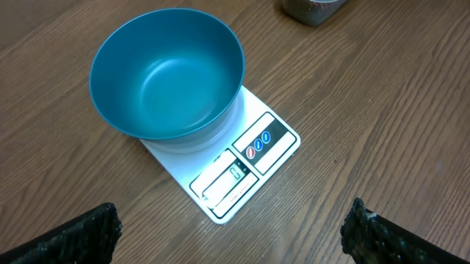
Between the white scale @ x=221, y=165 and the bright blue bowl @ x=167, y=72, the end-of-arm tool is nearest to the white scale.
